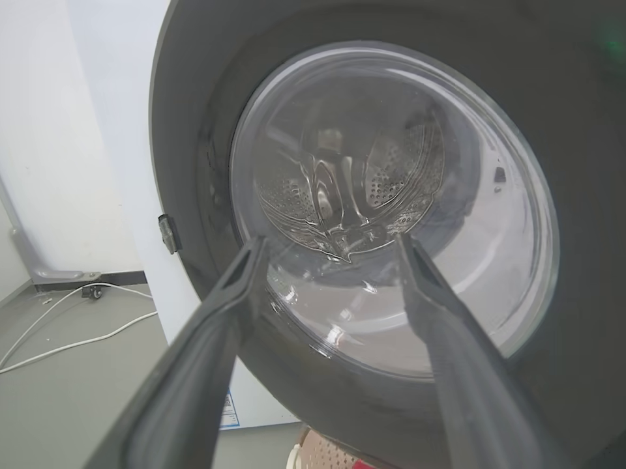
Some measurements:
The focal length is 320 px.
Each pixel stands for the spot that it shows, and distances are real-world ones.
Input: What's the length of the vector from the spot at pixel <120, 387> to the spot at pixel <24, 381>?
Output: Approximately 27.1 centimeters
Input: Tell me the distance between the camera and the spot at pixel <117, 302>.
Output: Approximately 109.3 centimeters
Input: distance from camera to the spot at pixel <43, 88>?
Output: Approximately 89.7 centimeters
Input: The spot at pixel <11, 306> — depth?
Output: Approximately 104.5 centimeters
